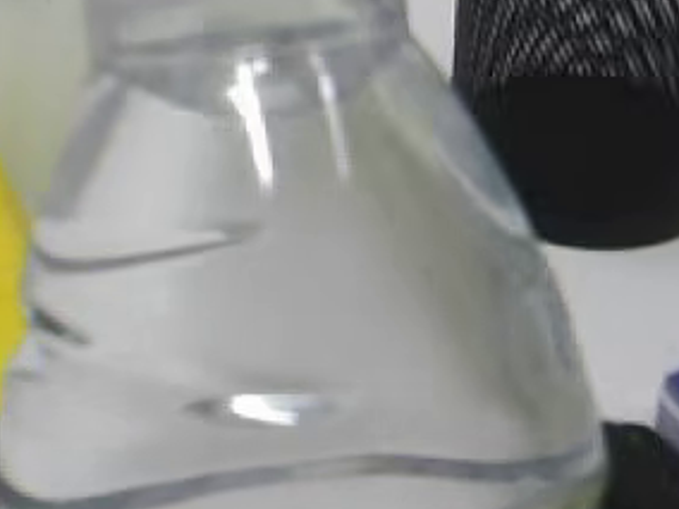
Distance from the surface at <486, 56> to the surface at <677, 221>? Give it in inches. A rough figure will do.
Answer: Around 3 inches.
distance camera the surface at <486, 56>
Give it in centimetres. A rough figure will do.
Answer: Around 30 centimetres.
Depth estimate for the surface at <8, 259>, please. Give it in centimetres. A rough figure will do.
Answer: Around 24 centimetres.
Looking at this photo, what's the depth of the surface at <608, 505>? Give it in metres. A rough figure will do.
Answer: Around 0.11 metres.
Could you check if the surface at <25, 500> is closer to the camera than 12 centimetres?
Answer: Yes.
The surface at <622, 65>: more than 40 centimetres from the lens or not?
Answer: No.
